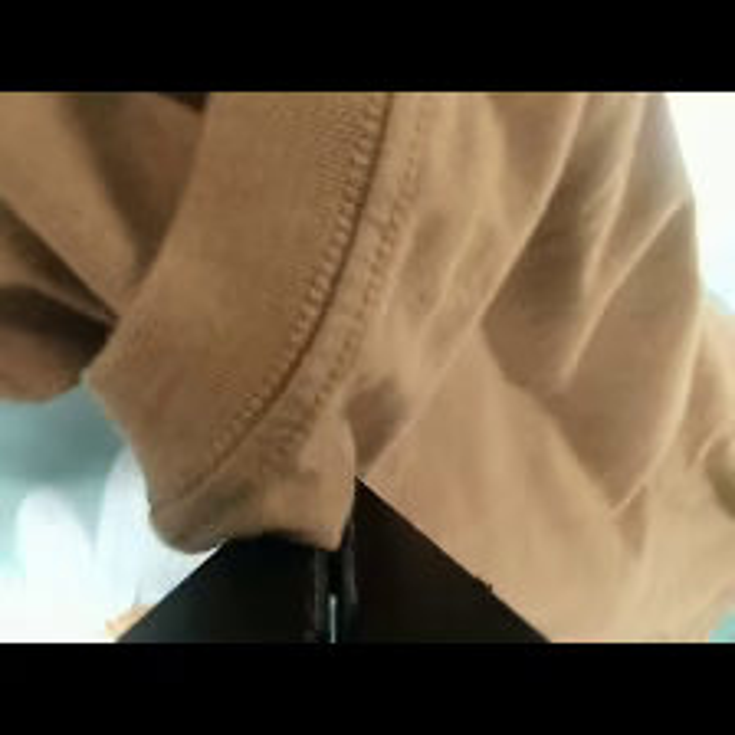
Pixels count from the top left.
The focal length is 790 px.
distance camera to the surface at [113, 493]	17.8cm.
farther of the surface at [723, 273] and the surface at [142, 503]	The surface at [723, 273].
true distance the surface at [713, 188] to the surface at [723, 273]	5.0cm.
